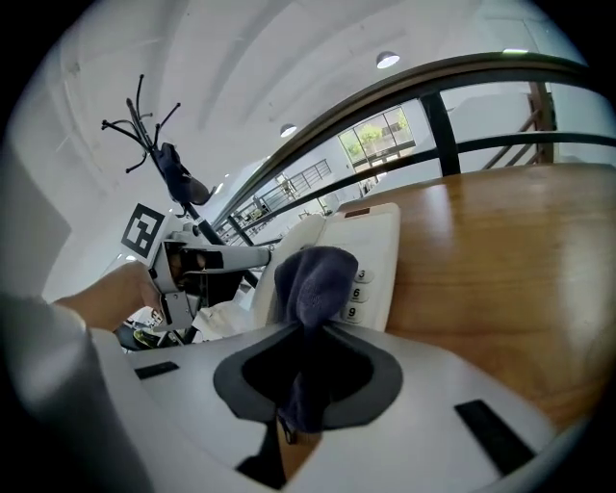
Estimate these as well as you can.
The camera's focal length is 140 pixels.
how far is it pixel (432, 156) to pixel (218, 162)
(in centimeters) About 566.3 cm.
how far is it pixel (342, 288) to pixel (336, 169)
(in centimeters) About 848.3 cm.
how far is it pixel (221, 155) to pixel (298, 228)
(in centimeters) About 564.4 cm.
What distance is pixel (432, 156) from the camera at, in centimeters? Maybe 29.9 cm.
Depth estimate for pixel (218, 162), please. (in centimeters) I'd say 396.9 cm.
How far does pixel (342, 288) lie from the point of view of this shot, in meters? 0.110 m, roughly.
